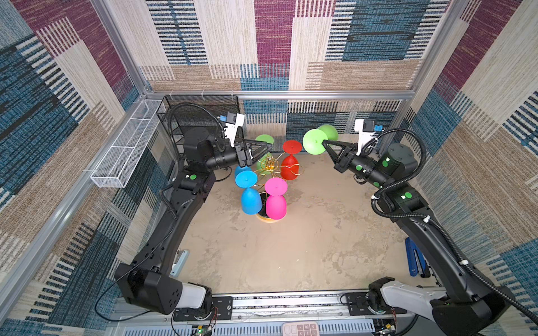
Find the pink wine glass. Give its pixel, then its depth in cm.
(275, 207), 77.3 cm
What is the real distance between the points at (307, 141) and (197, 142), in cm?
31.0
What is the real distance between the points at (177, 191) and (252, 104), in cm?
66.2
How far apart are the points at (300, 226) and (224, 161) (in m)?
0.530
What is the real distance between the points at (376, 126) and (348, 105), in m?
0.577
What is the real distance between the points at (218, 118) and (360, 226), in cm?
76.1
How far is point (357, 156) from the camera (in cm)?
55.1
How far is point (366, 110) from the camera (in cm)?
106.4
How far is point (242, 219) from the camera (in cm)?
96.6
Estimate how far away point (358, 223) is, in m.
0.960
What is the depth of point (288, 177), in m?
0.935
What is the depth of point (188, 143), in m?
0.487
